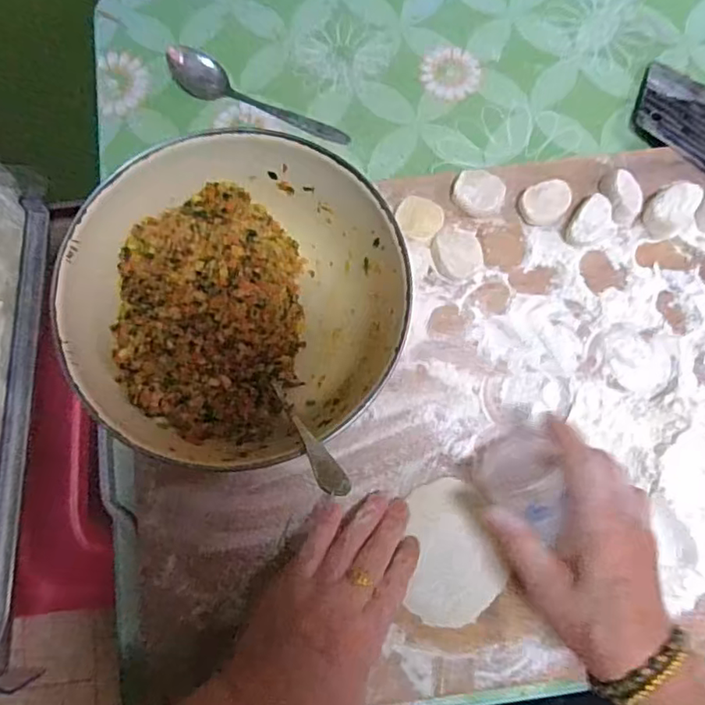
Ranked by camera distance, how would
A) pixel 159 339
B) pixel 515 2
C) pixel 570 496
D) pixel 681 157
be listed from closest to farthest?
1. pixel 570 496
2. pixel 159 339
3. pixel 681 157
4. pixel 515 2

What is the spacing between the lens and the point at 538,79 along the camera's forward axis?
48.9 centimetres

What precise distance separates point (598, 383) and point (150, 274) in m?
0.311

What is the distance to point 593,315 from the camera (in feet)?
1.386

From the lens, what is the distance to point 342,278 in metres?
0.420

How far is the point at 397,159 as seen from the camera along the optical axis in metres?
0.472

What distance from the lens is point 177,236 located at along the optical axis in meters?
0.379

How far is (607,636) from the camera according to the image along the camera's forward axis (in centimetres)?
29.7

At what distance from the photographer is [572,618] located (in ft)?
1.013

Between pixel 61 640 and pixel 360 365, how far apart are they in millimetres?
784

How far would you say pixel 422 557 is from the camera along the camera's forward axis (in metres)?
0.386

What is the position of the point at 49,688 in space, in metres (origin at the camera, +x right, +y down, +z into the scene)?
(-0.449, 0.498, 0.873)

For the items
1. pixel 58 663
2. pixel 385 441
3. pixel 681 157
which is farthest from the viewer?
pixel 58 663

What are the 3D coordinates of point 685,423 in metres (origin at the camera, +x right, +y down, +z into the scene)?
(0.222, 0.047, 0.392)

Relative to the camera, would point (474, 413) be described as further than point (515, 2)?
No

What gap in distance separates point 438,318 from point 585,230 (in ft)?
0.403

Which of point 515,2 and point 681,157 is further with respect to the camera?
point 515,2

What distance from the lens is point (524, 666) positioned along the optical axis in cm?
37.5

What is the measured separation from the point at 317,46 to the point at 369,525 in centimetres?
38.9

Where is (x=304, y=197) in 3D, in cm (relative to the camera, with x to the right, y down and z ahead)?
(-3.3, -10.5, 40.0)

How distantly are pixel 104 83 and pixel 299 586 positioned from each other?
42.4cm

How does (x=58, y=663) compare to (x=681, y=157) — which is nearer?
(x=681, y=157)

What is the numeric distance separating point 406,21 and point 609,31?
0.171 metres
